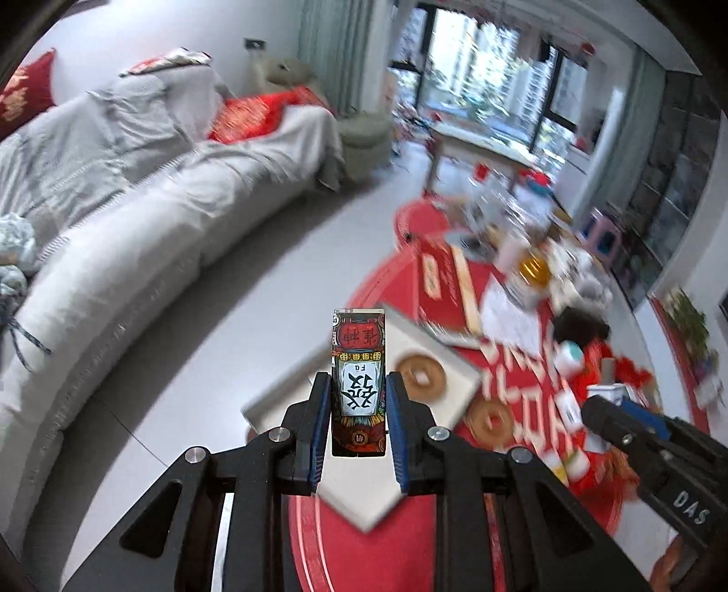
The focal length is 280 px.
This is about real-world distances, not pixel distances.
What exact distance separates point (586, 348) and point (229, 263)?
1310 millimetres

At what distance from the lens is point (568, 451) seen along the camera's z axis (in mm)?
333

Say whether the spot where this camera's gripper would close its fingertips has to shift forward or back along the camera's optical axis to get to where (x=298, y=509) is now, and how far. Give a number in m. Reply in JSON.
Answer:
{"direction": "forward", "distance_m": 0.136}

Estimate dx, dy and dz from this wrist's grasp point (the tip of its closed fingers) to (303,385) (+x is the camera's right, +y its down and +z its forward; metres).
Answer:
(-0.075, 0.069, 0.247)

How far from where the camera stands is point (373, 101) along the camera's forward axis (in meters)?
2.104

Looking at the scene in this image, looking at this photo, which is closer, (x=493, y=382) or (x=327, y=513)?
(x=327, y=513)

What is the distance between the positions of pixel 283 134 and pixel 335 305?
2.768 ft

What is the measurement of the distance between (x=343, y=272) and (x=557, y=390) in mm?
988

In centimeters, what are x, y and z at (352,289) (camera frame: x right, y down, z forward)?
(-2.1, -9.2, 117.3)

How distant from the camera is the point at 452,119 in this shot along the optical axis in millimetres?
3054

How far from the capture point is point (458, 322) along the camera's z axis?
0.475 metres

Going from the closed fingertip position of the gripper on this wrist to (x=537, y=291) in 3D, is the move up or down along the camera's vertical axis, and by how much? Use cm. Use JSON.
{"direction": "up", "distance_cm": 7.7}

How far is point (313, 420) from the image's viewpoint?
0.086 m

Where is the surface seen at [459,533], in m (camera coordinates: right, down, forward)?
(0.021, 0.046, 0.042)

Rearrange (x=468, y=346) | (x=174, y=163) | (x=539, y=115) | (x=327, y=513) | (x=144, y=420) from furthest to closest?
(x=539, y=115) > (x=174, y=163) > (x=144, y=420) > (x=468, y=346) > (x=327, y=513)

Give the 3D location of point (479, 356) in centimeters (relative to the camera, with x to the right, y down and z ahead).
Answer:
(21.5, 8.0, 45.6)

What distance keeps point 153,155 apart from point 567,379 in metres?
1.637

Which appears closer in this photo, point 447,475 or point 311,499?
point 447,475

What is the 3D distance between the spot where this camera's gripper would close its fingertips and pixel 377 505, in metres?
0.249

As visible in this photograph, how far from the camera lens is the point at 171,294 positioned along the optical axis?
780mm

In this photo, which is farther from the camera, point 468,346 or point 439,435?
point 468,346

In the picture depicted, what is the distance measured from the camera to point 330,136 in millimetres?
1293

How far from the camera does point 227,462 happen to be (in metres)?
0.069

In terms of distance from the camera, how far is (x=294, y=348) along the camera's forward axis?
931mm

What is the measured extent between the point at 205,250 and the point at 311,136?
0.782 meters

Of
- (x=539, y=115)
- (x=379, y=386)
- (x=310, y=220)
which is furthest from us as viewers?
(x=539, y=115)

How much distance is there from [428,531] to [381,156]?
2.213 metres
